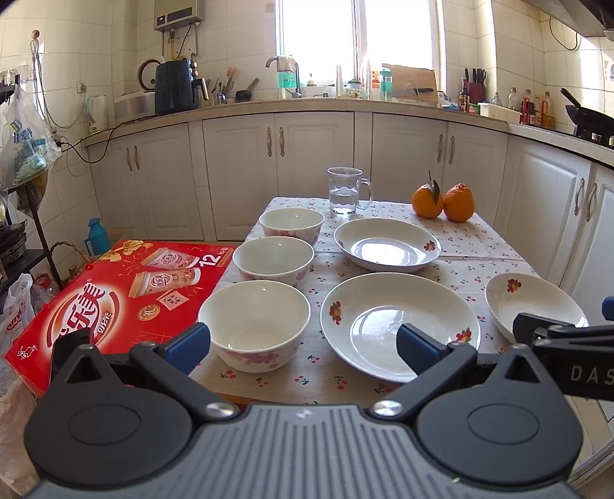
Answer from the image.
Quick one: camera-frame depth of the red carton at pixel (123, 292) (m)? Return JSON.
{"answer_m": 0.428}
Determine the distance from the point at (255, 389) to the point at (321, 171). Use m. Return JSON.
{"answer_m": 1.229}
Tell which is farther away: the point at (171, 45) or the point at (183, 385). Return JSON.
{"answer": "point at (171, 45)"}
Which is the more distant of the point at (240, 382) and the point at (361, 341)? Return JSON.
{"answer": "point at (361, 341)"}
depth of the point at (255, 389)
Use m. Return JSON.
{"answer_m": 0.246}
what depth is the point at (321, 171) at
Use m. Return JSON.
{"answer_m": 1.341}
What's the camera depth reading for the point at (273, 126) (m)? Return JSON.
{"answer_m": 1.247}
